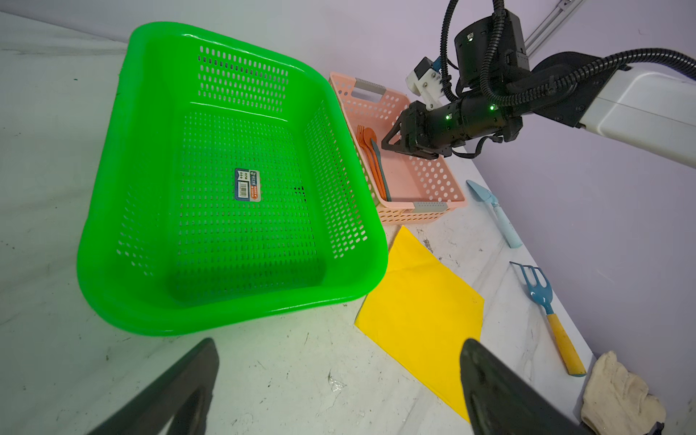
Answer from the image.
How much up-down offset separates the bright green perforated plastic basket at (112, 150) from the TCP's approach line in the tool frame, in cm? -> up 4.0
